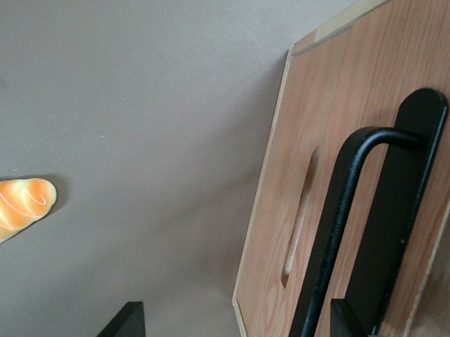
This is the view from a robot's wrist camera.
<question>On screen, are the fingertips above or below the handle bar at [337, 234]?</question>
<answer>In the camera image, the fingertips are below the handle bar at [337, 234].</answer>
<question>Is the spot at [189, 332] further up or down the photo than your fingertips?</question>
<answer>The spot at [189, 332] is further down in the photo.</answer>
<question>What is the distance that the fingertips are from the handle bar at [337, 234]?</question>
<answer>6 cm, roughly.</answer>
